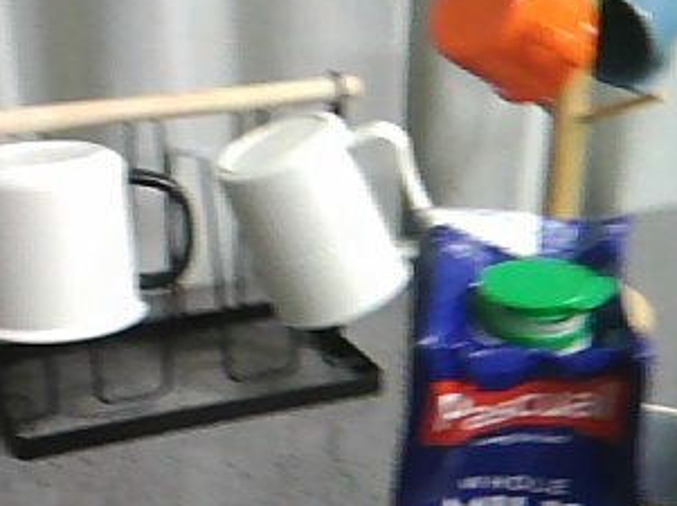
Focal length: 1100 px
Relative to the cup, the green cap @ [536, 300] is on the right in the image.
Pushing the cup to the green cap @ [536, 300] moves it, in depth from the camera, closer
